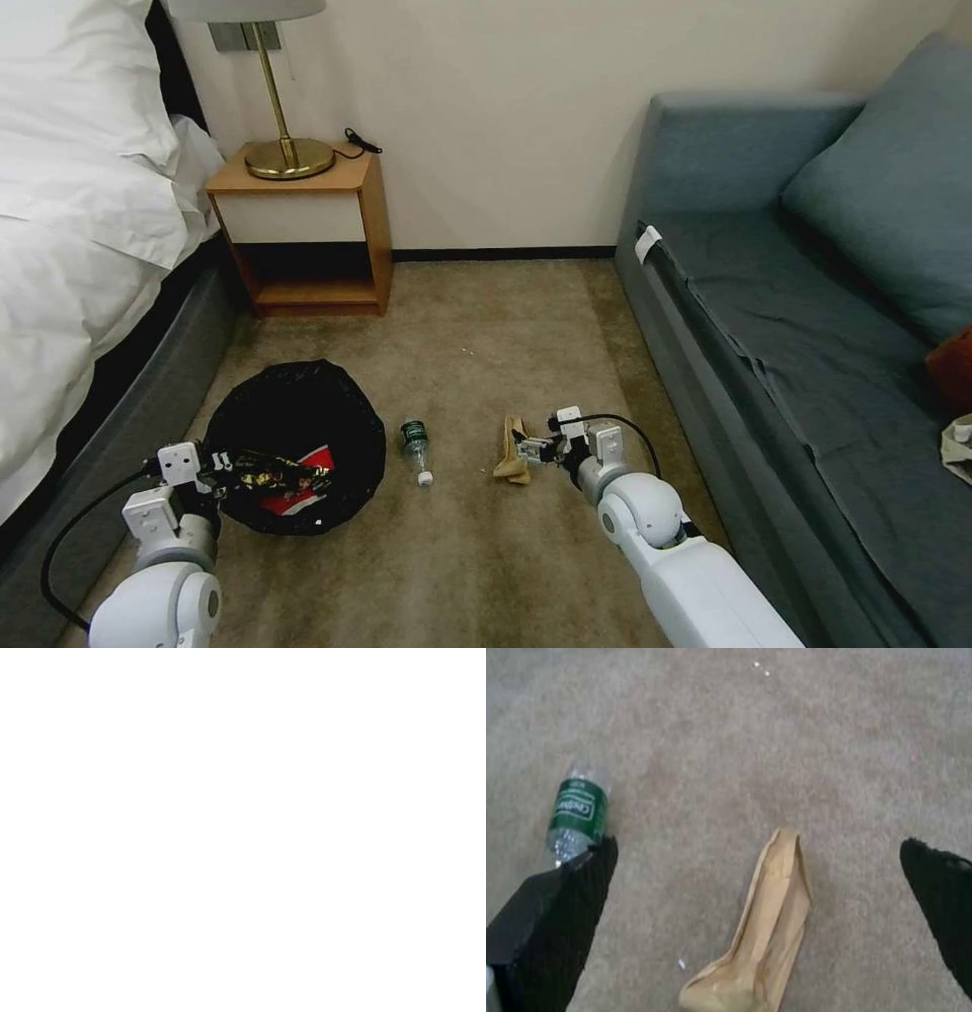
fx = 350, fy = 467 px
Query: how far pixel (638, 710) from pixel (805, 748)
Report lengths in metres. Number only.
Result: 0.265
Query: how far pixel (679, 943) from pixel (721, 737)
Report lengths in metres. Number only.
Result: 0.247
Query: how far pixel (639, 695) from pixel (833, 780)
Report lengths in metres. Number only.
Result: 0.329
